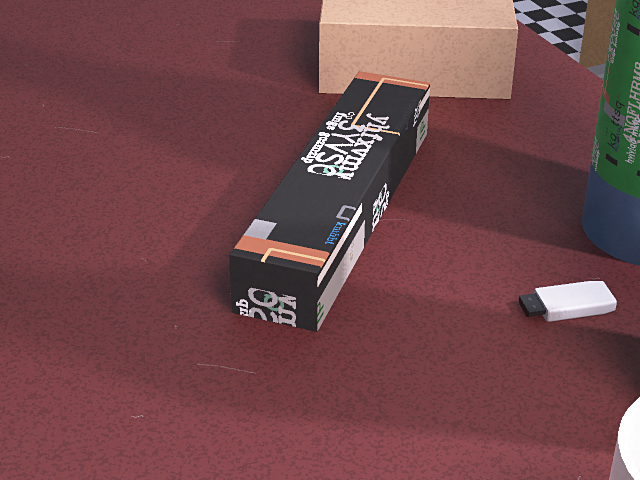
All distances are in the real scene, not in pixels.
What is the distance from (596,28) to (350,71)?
6.129 feet

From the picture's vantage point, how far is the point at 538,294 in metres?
0.611

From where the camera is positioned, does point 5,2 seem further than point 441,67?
Yes

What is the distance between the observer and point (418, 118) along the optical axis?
28.42 inches

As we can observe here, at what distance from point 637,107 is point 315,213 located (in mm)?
166

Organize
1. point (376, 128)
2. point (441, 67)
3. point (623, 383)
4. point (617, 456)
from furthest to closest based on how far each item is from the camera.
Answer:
point (441, 67) > point (376, 128) > point (623, 383) > point (617, 456)

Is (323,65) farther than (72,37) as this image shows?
No

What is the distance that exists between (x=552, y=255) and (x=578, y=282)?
0.035m

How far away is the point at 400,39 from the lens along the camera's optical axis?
77.2 centimetres

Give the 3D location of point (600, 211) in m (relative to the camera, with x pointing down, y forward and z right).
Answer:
(-0.015, 0.648, 0.147)

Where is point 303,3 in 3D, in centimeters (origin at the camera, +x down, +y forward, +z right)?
(-17.5, 91.4, -1.2)

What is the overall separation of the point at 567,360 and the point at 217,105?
1.007ft

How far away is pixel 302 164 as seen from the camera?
65.5cm

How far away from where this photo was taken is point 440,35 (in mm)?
770

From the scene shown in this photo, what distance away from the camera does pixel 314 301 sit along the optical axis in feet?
1.922

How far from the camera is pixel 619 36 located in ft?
1.965

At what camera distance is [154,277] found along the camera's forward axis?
63.2cm
